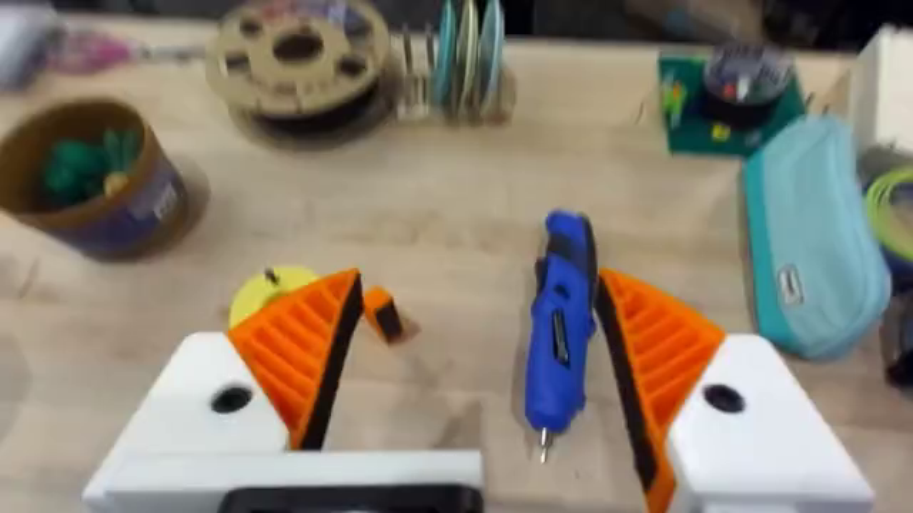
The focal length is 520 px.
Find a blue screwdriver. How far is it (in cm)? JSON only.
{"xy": [565, 265], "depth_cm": 46.6}
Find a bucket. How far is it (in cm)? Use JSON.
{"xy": [119, 223], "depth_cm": 45.7}
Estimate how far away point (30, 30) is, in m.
0.644
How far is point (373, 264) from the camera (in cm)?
50.9
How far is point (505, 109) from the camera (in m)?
0.602
